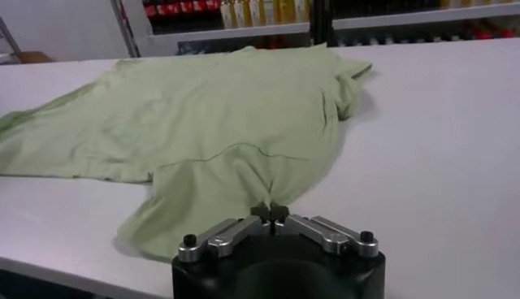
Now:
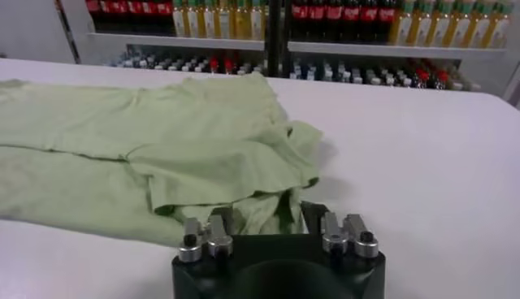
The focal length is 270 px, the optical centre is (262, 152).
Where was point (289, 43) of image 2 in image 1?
[334, 21]
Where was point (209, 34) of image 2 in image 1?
[254, 22]
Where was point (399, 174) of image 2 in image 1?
[459, 114]
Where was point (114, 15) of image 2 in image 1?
[169, 16]
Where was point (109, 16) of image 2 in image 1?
[164, 18]
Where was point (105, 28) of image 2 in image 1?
[161, 29]
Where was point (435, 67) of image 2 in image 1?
[498, 26]
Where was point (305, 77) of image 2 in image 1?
hidden
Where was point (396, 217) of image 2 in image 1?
[457, 145]
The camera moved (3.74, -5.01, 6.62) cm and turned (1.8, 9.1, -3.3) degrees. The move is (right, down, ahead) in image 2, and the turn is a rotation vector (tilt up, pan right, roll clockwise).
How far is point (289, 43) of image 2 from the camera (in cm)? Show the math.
In image 1: (334, 21)
Lens distortion: small
With the camera's turn undone = (334, 21) rotated by (-1.8, -9.1, 3.3) degrees = (296, 38)
Shift in x = 296 − 289 = 7 px, too small to triangulate
Depth ≈ 116.9 cm
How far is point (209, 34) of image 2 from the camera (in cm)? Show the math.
In image 1: (254, 22)
Lens distortion: small
With the camera's turn undone = (254, 22) rotated by (-1.8, -9.1, 3.3) degrees = (218, 29)
Shift in x = 218 − 209 = 9 px, too small to triangulate
Depth ≈ 125.1 cm
